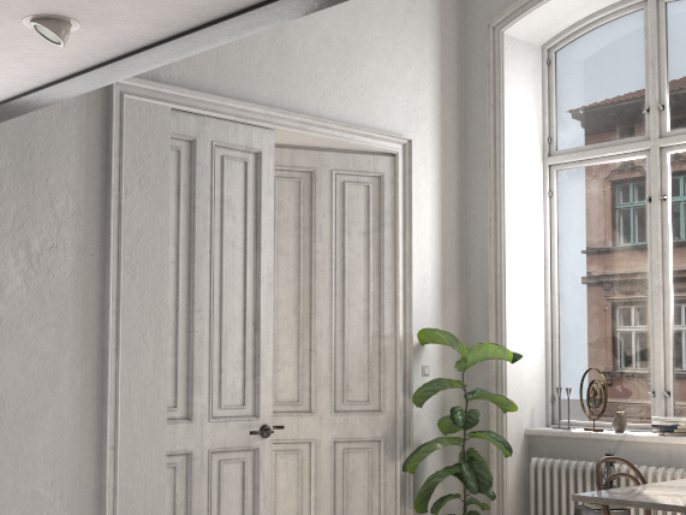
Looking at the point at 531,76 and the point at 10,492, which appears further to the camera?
the point at 531,76

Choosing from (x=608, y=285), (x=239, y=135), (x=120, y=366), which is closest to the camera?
(x=120, y=366)

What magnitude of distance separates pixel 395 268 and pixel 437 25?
5.98 feet

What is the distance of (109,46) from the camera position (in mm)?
3652

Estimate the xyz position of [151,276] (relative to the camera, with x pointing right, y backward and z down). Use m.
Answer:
(-1.05, -5.82, 0.10)

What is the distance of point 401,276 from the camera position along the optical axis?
7.23m

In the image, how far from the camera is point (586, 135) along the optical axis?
7660mm

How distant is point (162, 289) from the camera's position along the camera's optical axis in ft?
19.2

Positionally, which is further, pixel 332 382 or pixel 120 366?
pixel 332 382

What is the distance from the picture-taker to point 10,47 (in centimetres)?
366

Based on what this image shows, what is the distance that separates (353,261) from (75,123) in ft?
7.46

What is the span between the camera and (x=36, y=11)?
10.8 feet

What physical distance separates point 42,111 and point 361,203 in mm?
2448

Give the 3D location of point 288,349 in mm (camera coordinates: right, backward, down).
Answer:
(-352, -6906, 598)

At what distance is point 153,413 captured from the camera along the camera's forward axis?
5.75 meters

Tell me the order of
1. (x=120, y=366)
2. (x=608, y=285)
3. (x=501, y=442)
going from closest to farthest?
(x=120, y=366) → (x=501, y=442) → (x=608, y=285)

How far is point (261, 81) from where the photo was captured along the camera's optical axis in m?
6.48

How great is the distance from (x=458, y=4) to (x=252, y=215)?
2.58 meters

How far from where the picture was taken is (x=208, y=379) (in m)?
6.06

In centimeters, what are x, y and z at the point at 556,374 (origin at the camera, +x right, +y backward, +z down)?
(153, -766, 84)

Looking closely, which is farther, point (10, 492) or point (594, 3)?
point (594, 3)

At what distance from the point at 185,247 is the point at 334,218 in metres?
1.37

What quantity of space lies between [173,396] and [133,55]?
2646 millimetres
